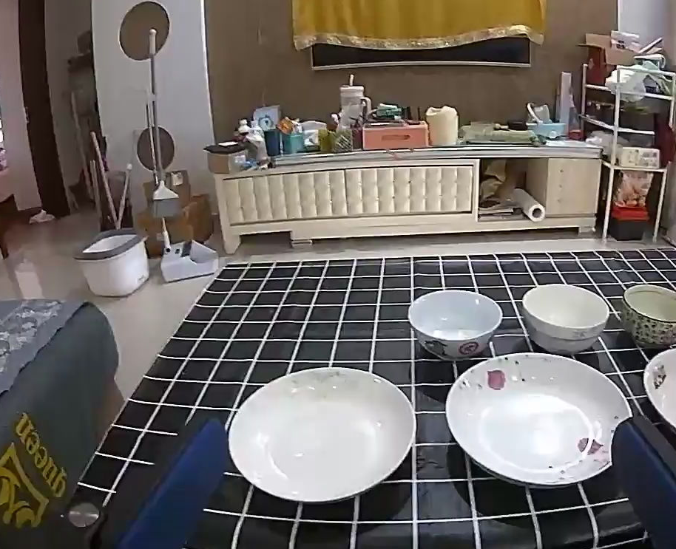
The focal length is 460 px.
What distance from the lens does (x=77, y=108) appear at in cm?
299.4

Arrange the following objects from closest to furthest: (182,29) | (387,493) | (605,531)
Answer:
(605,531), (387,493), (182,29)

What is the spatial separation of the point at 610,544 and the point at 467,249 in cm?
162.3

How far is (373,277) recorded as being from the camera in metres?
0.743

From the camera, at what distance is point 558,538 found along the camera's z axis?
0.282 meters

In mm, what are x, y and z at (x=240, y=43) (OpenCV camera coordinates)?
(-509, -1105, 1964)

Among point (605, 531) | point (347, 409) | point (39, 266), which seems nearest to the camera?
point (605, 531)

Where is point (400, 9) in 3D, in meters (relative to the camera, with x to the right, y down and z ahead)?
(0.233, -1.181, 1.761)

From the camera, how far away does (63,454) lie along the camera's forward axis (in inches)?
23.87

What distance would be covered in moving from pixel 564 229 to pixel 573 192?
0.194m

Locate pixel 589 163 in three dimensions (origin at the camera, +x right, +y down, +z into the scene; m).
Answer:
(1.085, -0.501, 1.727)

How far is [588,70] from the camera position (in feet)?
5.796

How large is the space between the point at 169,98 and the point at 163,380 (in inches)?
77.19

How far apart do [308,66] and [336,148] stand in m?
0.524

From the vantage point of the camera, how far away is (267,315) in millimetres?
661

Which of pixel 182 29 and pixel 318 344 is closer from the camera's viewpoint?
pixel 318 344

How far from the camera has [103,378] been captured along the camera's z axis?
0.766 metres

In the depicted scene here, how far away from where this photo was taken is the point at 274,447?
0.412 m

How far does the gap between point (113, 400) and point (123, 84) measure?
6.215ft

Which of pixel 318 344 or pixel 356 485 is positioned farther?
pixel 318 344

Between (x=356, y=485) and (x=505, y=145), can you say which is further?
(x=505, y=145)

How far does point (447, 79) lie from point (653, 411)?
1881 millimetres

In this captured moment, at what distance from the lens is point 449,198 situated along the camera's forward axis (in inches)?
73.21
